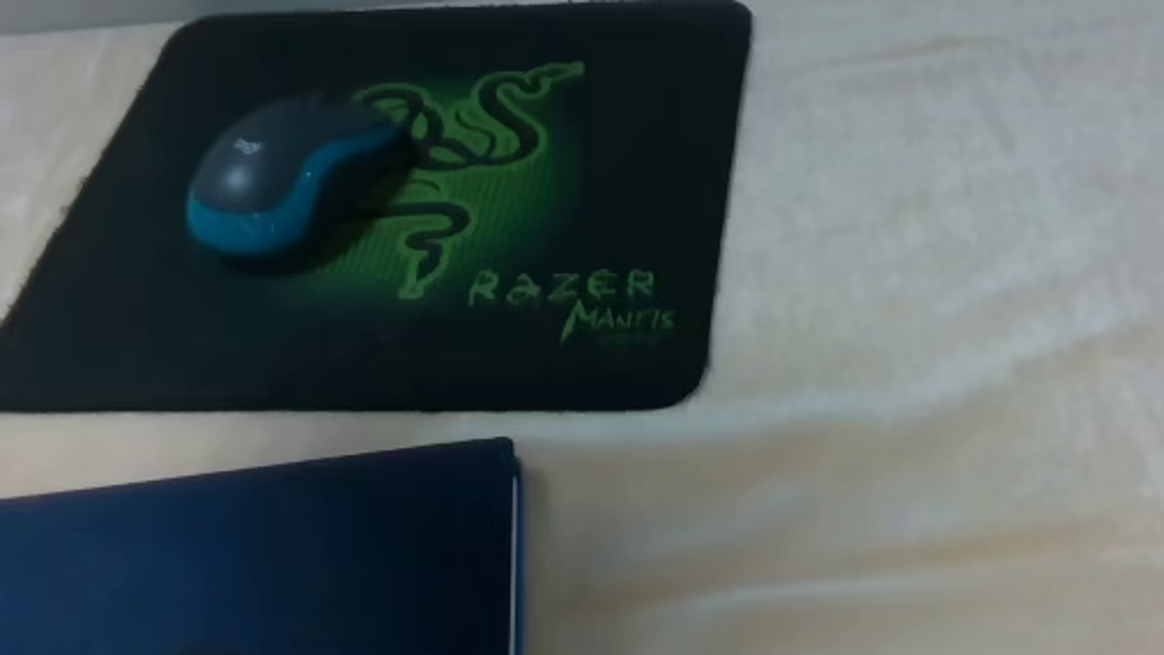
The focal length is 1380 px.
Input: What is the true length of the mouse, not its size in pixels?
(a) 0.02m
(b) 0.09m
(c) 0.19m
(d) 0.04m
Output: b
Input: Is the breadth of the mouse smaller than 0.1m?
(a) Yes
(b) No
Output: a
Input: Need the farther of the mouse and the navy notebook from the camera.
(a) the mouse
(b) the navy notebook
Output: a
